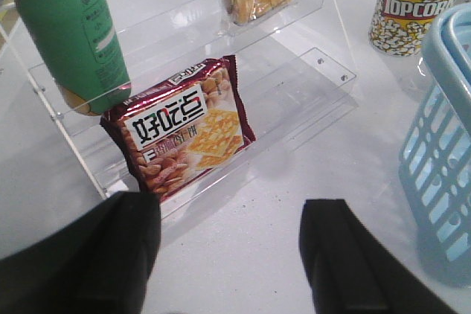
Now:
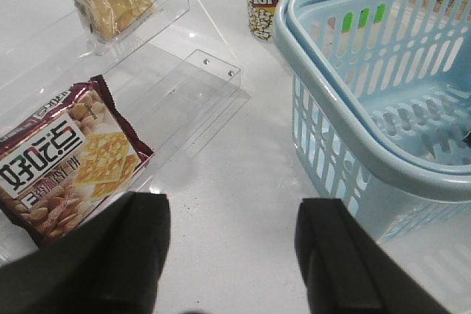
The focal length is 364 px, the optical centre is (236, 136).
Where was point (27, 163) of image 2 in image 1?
[157, 122]
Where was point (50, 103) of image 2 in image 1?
[185, 72]
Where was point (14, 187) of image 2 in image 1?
[141, 140]
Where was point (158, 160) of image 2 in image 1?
[257, 146]
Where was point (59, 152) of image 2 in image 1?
[184, 118]
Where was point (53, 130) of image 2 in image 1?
[185, 97]
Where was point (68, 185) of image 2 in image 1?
[182, 150]
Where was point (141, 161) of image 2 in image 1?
[244, 143]
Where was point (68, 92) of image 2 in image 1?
[203, 65]
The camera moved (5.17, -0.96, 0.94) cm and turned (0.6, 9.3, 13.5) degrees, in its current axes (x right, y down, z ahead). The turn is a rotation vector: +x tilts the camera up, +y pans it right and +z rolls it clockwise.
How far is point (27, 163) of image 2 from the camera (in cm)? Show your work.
Same point in image 1: (157, 122)
Lens distortion: small
Corrected for the turn = (157, 122) rotated by (-0.6, -9.3, -13.5) degrees = (92, 152)
Parallax in x = 92 - 27 = 65 px
Pixels from centre = 92 - 236 = -144 px
Depth = (focal length × move right - pixels from centre × move ahead) / parallax = (364 × 5.17 - (-144) × 0.94) / 65 = (1881.88 - (-135.36)) / 65 = 2017.24 / 65 = 31.0 cm
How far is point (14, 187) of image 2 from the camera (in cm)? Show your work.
Same point in image 1: (141, 140)
Lens distortion: small
Corrected for the turn = (141, 140) rotated by (-0.6, -9.3, -13.5) degrees = (79, 175)
Parallax in x = 79 - 14 = 65 px
Pixels from centre = 79 - 236 = -157 px
Depth = (focal length × move right - pixels from centre × move ahead) / parallax = (364 × 5.17 - (-157) × 0.94) / 65 = (1881.88 - (-147.58)) / 65 = 2029.46 / 65 = 31.2 cm
